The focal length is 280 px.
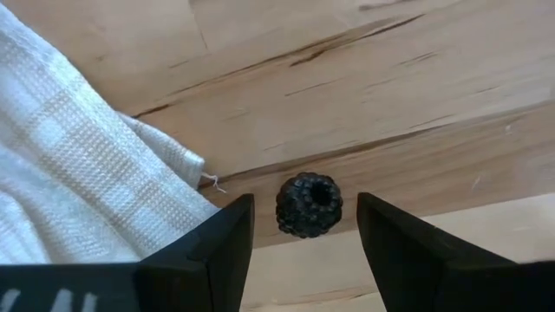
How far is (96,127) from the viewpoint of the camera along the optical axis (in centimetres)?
8.1

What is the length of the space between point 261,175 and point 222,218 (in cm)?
2.9

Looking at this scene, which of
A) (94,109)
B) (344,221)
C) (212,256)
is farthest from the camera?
(344,221)

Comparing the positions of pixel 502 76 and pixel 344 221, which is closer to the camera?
pixel 502 76

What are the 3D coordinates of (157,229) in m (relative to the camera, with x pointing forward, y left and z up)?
(0.091, 0.040, -0.023)

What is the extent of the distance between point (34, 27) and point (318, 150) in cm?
9.1

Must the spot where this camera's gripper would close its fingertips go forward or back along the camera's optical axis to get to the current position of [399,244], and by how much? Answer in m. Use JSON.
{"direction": "back", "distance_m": 0.035}

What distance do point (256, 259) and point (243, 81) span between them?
8.7 cm

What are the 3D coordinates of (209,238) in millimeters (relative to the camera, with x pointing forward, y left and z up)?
(68, 18, -20)

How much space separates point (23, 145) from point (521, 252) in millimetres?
204

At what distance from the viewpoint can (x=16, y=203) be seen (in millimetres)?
77

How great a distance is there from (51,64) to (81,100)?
0.041 feet

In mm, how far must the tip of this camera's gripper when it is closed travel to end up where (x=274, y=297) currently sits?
77

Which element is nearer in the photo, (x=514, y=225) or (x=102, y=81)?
(x=102, y=81)

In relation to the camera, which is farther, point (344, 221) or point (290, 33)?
point (344, 221)

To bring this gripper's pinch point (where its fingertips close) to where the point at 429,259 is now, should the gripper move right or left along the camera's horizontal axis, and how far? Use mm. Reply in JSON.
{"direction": "right", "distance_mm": 22}

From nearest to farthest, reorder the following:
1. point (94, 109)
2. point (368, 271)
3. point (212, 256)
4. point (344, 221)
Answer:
1. point (212, 256)
2. point (94, 109)
3. point (344, 221)
4. point (368, 271)

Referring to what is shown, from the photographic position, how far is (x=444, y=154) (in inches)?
4.04

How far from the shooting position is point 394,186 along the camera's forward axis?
0.363ft

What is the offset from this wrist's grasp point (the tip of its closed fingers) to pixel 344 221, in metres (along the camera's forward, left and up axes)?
(0.012, -0.017, -0.009)

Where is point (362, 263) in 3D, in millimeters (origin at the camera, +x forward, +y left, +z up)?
(139, -40, -53)

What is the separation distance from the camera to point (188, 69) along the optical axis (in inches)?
3.31

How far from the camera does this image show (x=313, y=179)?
0.316 feet

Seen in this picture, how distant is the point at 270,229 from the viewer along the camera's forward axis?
0.12 metres

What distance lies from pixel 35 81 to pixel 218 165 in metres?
0.06

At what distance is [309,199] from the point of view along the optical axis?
3.67 inches

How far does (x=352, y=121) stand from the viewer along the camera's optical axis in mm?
95
